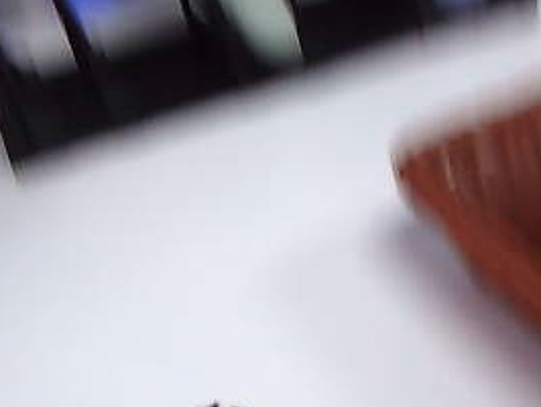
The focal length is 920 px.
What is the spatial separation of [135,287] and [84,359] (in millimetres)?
57

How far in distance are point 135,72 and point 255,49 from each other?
9.1 cm

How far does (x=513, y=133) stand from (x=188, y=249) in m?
0.185

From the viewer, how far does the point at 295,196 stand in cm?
55.4

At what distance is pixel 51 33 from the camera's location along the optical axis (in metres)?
0.778

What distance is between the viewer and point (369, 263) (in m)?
0.495

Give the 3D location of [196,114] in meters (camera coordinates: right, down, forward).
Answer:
(-0.051, -0.061, 0.636)

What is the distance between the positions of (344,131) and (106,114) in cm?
15.9

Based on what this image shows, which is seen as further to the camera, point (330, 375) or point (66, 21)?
point (66, 21)

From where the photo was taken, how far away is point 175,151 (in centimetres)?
61.0

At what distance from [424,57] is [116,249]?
0.918 ft

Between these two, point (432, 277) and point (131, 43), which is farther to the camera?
point (131, 43)

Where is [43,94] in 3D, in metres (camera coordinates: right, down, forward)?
(-0.160, -0.077, 0.649)

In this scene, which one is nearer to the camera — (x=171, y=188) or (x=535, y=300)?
(x=535, y=300)

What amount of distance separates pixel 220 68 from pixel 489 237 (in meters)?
0.295

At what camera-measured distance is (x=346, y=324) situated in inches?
18.05

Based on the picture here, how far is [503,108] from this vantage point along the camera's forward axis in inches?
19.00

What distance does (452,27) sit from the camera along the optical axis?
0.689 m

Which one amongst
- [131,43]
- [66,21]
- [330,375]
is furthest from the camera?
[131,43]

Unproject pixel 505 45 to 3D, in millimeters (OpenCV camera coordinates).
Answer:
(167, -112, 678)

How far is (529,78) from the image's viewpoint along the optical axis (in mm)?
640

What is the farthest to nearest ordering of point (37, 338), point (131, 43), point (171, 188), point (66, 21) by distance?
point (131, 43) → point (66, 21) → point (171, 188) → point (37, 338)

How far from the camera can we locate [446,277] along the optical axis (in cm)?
48.0
